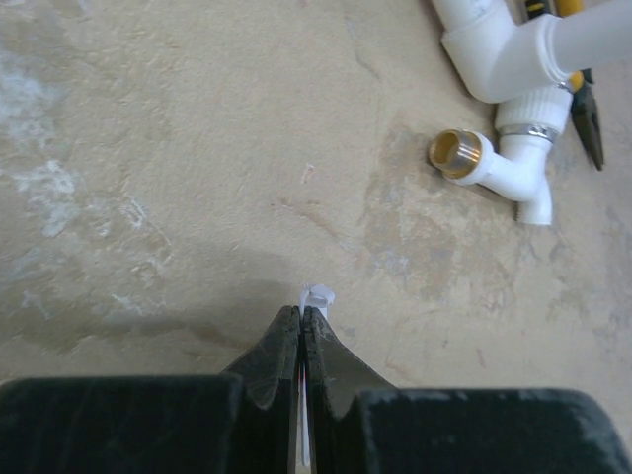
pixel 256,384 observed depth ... 0.078 m.
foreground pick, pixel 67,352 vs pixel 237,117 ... Pixel 67,352.
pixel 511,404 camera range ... 0.032 m.
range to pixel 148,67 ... 0.142 m.
